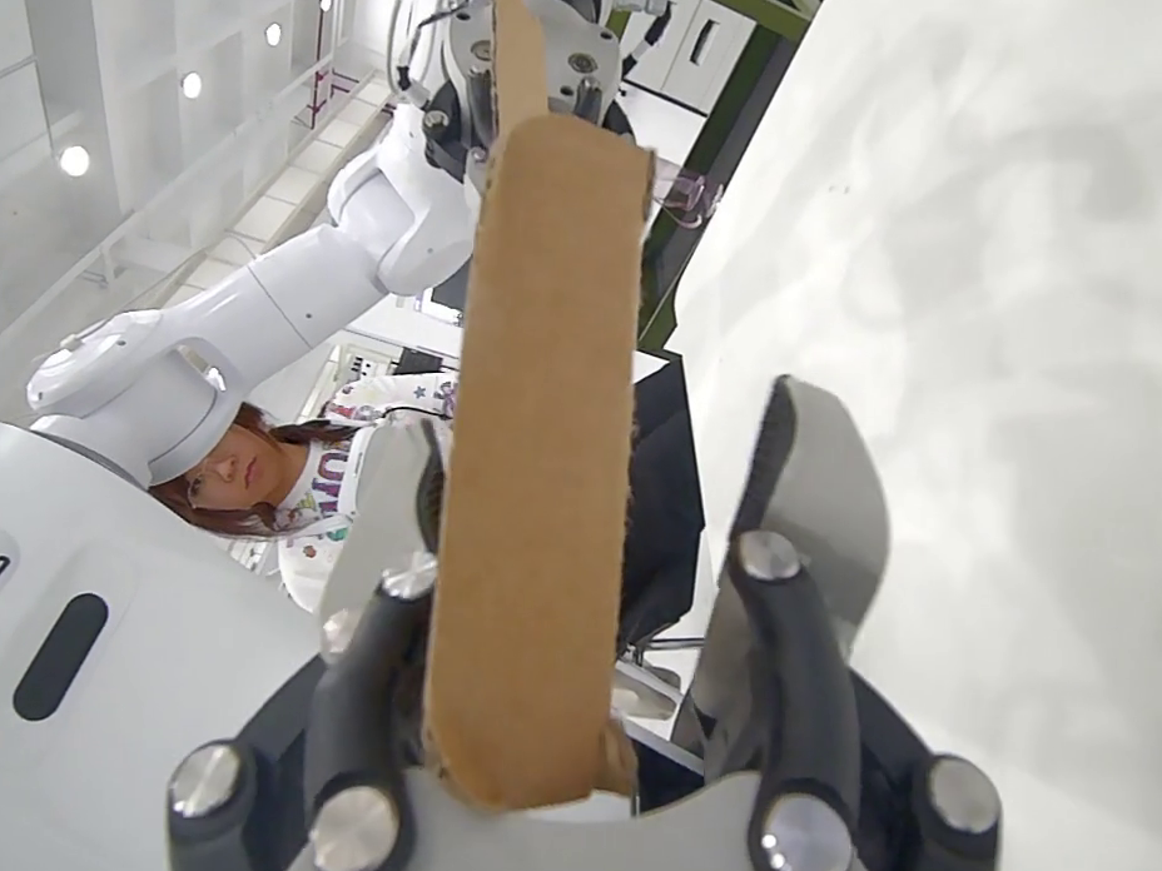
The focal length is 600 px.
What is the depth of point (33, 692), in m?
0.28
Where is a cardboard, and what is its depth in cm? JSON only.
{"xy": [520, 725], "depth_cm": 6.7}
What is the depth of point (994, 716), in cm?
22.8
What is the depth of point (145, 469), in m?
0.46
